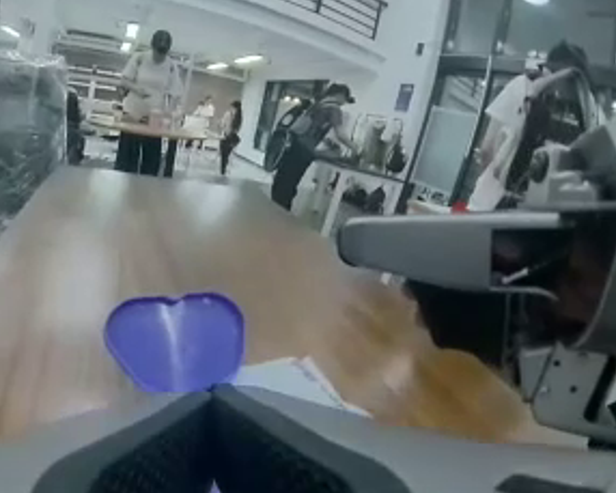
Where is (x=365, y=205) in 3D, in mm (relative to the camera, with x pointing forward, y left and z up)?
(5784, -999, 701)

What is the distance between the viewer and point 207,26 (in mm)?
4352

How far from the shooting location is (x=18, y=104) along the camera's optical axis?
0.737m

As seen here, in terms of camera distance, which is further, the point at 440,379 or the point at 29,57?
the point at 29,57

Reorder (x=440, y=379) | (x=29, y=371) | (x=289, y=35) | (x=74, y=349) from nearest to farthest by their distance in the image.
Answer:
(x=29, y=371), (x=74, y=349), (x=440, y=379), (x=289, y=35)

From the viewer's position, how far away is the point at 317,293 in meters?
0.456

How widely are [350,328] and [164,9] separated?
5.145 m

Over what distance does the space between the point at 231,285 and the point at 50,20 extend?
431.5cm

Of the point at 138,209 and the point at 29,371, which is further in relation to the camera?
the point at 138,209

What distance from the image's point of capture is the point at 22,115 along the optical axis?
76.7 centimetres

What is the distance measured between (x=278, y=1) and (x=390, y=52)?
7.741 ft

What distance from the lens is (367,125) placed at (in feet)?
19.242

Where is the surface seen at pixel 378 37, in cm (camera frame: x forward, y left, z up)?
(562.3, -149.8, 383.6)

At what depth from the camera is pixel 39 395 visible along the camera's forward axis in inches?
6.15

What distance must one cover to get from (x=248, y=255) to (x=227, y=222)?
0.460 ft

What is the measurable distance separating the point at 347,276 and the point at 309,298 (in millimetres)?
134

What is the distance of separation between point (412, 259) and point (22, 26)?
1.539 meters

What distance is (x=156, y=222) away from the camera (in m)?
0.496

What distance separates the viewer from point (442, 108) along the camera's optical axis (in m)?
5.154

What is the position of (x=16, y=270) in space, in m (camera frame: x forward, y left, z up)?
(0.246, 0.296, -0.029)

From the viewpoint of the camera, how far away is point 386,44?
5.520 meters

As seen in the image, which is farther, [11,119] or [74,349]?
[11,119]

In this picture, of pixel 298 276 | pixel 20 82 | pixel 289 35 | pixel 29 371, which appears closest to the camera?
pixel 29 371
